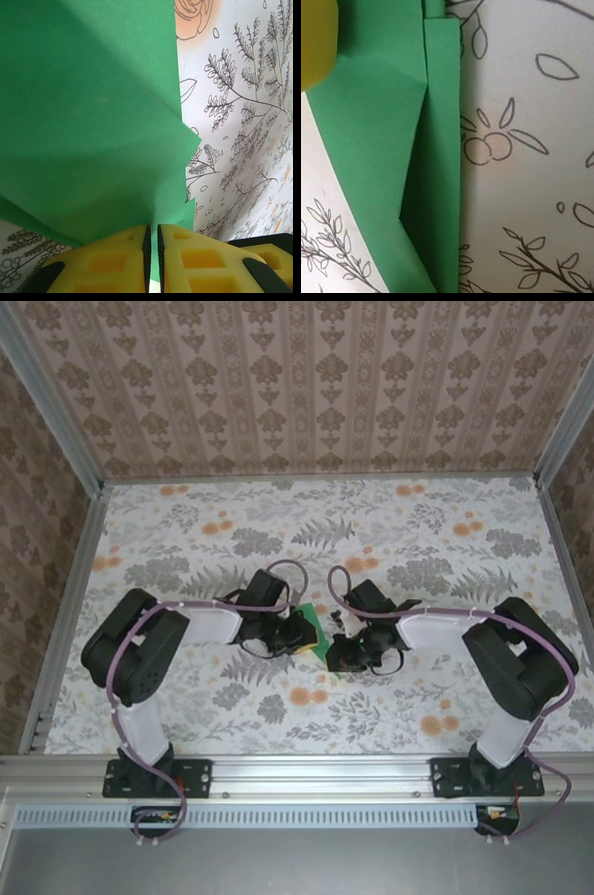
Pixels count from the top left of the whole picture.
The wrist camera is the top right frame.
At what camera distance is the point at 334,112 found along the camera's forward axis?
3.21 inches

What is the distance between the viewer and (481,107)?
0.070 m

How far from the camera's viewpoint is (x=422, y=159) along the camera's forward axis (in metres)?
0.076

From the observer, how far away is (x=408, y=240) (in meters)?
0.082

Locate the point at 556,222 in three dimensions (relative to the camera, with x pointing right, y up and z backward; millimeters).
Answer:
(18, -13, -69)

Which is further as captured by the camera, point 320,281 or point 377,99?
point 320,281

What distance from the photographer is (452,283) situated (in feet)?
0.263

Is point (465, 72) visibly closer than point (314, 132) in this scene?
Yes

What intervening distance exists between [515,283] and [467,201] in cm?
1.7

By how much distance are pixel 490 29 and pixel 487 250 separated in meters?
0.039

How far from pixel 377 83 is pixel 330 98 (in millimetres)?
12

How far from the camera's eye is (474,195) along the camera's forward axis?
0.247 ft

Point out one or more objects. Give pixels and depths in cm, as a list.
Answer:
- paper (376,129): 7.8 cm

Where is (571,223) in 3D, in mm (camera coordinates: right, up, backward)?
(20, -13, -68)

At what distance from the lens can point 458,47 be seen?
0.067 m

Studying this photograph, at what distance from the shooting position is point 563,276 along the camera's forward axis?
2.81 inches

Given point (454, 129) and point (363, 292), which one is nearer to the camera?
point (454, 129)
